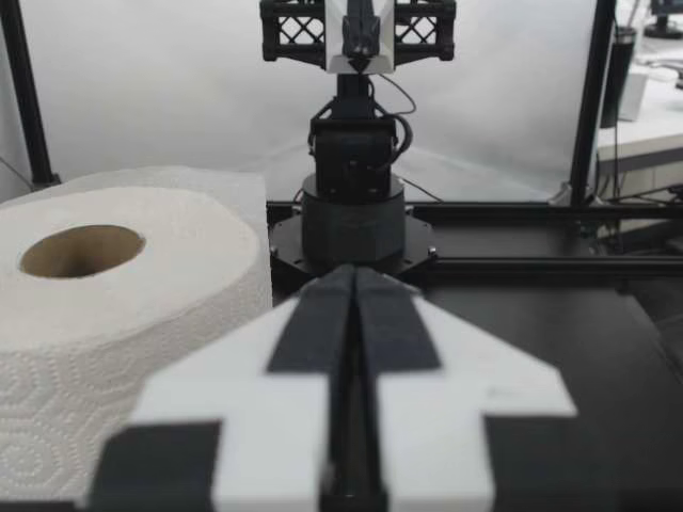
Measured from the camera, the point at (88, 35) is 0.735 m away.
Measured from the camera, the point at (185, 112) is 0.782 m away.
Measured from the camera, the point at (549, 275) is 0.643 m away.
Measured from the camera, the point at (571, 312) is 0.584 m away.
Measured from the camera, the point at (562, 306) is 0.591 m away.
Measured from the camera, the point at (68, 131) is 0.775 m away.
